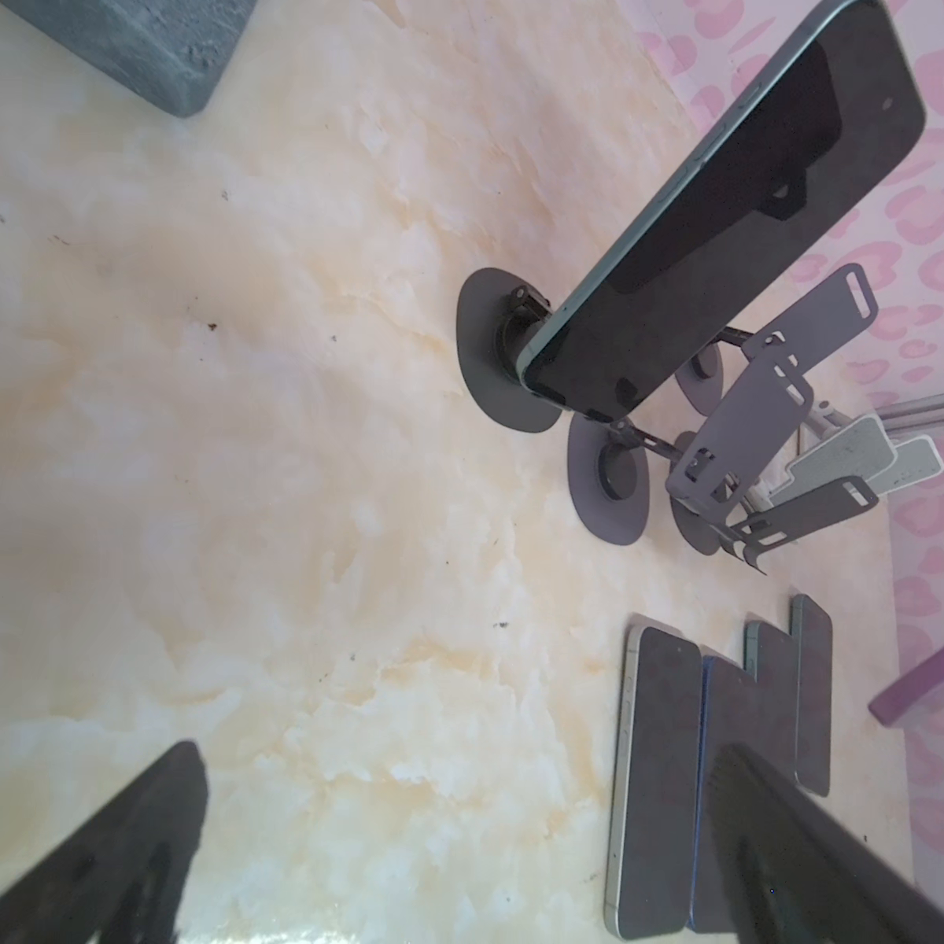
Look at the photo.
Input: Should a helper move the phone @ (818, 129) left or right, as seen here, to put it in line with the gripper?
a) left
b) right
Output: a
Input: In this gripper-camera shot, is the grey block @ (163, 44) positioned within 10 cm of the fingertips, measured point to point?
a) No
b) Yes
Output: a
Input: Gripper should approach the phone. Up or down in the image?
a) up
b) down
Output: a
